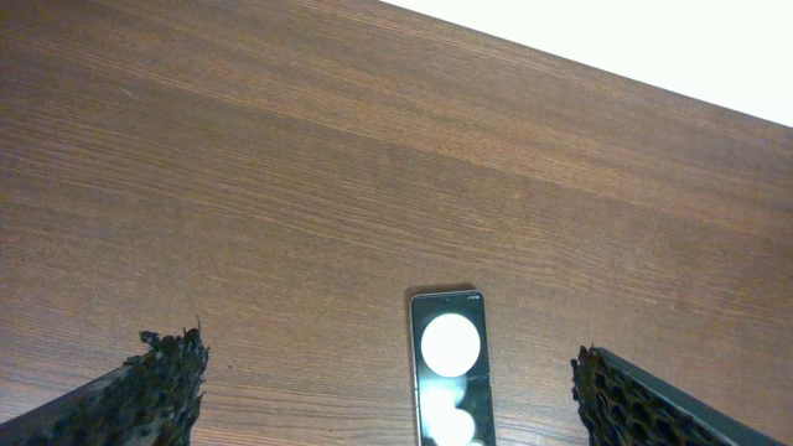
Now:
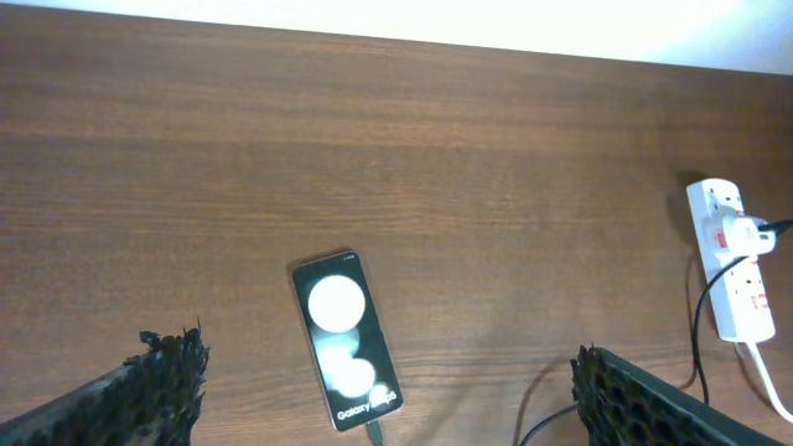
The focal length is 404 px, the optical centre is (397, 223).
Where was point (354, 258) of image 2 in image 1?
[479, 299]
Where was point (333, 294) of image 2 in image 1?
[450, 334]
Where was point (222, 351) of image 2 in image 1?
[323, 368]
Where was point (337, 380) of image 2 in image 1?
[434, 428]
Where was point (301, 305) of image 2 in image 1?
[414, 337]
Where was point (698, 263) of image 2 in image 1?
out of view
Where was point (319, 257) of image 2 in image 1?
[442, 289]
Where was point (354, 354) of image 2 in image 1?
[458, 404]
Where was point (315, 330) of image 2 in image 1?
[423, 368]
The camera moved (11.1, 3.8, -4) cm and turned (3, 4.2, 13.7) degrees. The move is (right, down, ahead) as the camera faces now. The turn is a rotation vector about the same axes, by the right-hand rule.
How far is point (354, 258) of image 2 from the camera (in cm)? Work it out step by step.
In image 1: (479, 299)
Lens distortion: small
With the camera's turn undone = (479, 299) rotated by (-3, -4.2, -13.7) degrees = (468, 302)
Disparity in x = 468 - 354 = 114 px
Pixels from centre = 468 - 397 = 71 px
Depth = (focal length × move right - pixels from centre × move ahead) / disparity = (404 × 11.1 - 71 × (-4)) / 114 = (4484.4 - (-284)) / 114 = 4768.4 / 114 = 41.8 cm
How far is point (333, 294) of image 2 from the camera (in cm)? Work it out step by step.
In image 1: (450, 334)
Lens distortion: small
With the camera's turn undone = (450, 334) rotated by (-3, -4.2, -13.7) degrees = (448, 343)
Disparity in x = 448 - 333 = 115 px
Pixels from centre = 448 - 397 = 51 px
Depth = (focal length × move right - pixels from centre × move ahead) / disparity = (404 × 11.1 - 51 × (-4)) / 115 = (4484.4 - (-204)) / 115 = 4688.4 / 115 = 40.8 cm
